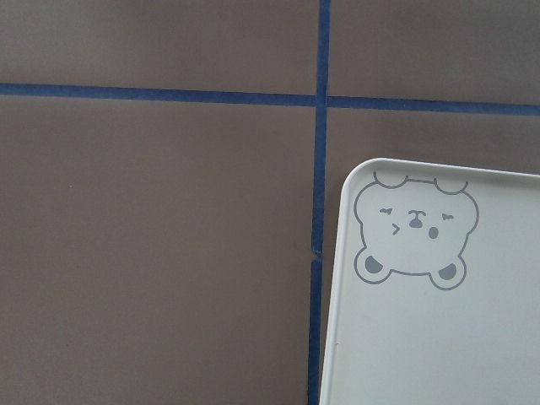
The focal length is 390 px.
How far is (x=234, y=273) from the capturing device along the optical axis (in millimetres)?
344

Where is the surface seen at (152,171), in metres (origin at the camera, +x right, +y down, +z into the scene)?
(-0.102, -0.029, 0.339)

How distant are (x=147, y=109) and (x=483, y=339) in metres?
0.362

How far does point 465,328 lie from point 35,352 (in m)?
0.379

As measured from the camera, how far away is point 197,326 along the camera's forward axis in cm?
34.4

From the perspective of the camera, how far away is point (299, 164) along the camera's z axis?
1.131 feet

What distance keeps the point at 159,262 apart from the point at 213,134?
12.1 cm

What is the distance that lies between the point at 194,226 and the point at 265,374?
145 mm

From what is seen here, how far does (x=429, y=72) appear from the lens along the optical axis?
34.9 cm

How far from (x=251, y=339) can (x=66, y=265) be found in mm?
173

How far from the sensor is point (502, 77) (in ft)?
1.154

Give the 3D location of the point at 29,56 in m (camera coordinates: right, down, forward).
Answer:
(-0.205, -0.126, 0.332)

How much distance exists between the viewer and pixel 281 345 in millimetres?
347

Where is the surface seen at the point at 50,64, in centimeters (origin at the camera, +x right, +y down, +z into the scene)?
(-18.8, -12.0, 33.3)

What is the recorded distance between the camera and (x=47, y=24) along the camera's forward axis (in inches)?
13.07

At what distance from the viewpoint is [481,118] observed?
352mm

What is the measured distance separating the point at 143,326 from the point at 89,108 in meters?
0.194

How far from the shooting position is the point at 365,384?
34.7cm
